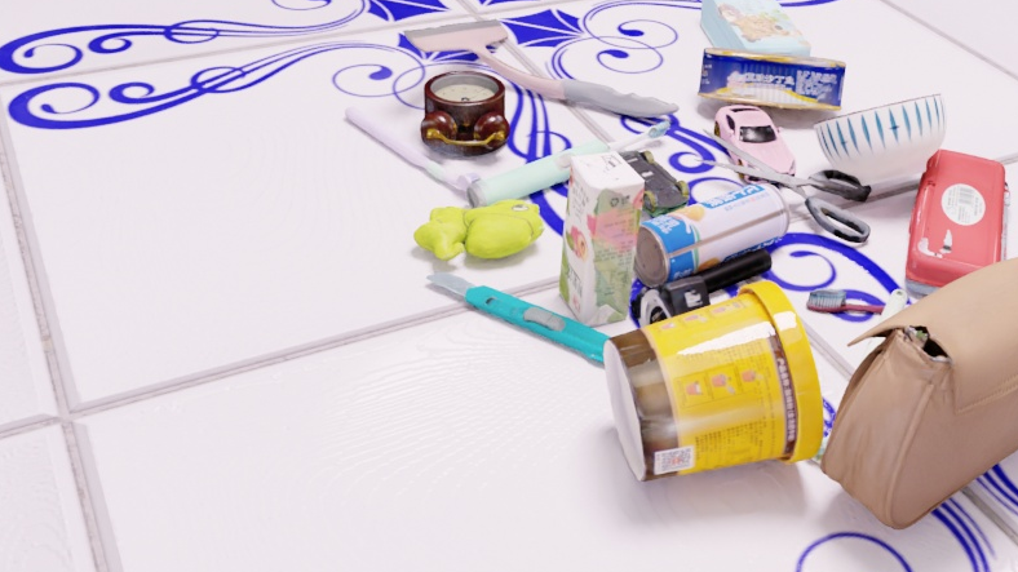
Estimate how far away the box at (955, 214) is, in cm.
102.5
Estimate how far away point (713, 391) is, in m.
0.71
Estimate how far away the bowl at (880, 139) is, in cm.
105.8
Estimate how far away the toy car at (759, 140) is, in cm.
112.2
